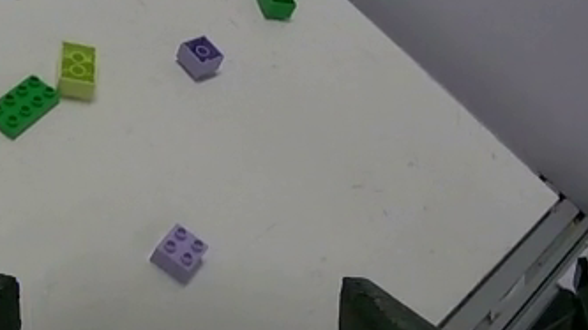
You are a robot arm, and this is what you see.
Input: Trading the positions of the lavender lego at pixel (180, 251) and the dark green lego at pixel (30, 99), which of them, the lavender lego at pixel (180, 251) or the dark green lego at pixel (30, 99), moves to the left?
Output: the lavender lego
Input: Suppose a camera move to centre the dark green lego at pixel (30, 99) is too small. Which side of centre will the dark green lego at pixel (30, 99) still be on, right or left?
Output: left
